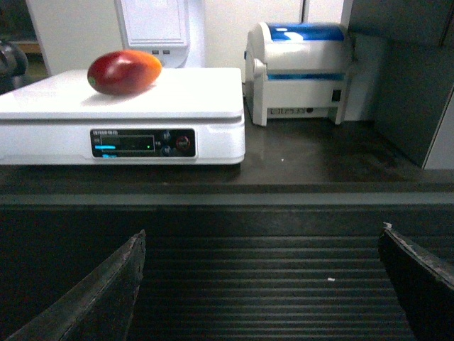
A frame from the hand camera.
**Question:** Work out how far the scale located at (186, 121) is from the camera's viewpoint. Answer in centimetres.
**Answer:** In camera coordinates, the scale located at (186, 121) has a depth of 35.0 centimetres.

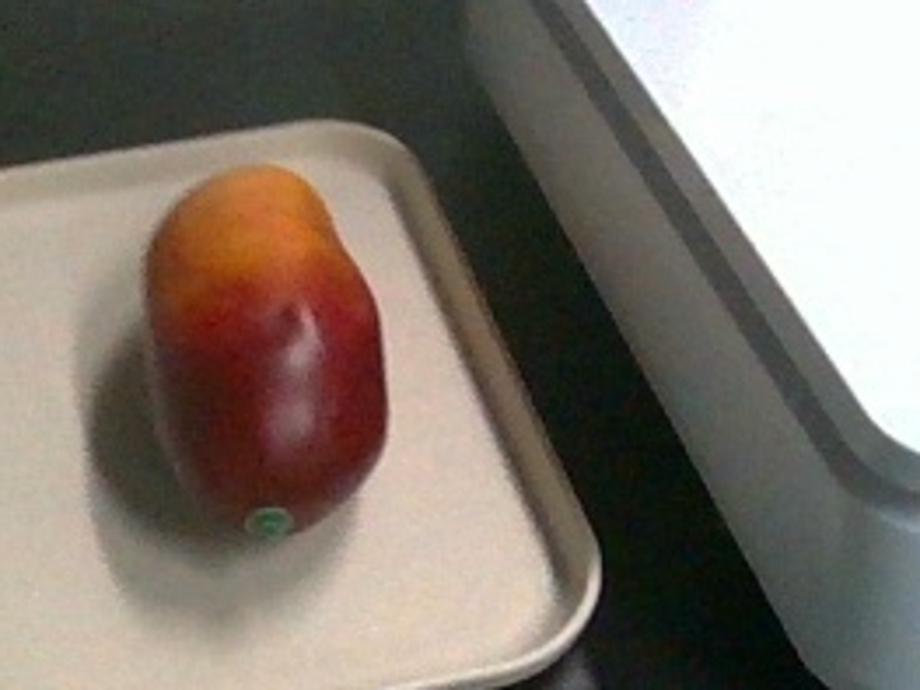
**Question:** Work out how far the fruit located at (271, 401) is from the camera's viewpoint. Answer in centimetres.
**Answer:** In camera coordinates, the fruit located at (271, 401) has a depth of 32.5 centimetres.

